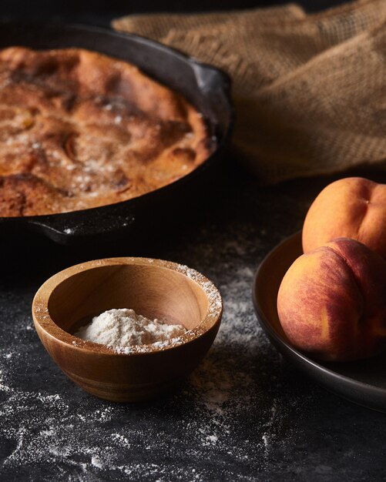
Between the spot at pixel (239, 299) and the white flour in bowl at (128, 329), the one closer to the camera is the white flour in bowl at (128, 329).
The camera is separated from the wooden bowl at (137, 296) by 28.6 inches.
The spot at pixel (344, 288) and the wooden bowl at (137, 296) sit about 5.5 inches from each other.
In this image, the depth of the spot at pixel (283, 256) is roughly 31.1 inches.
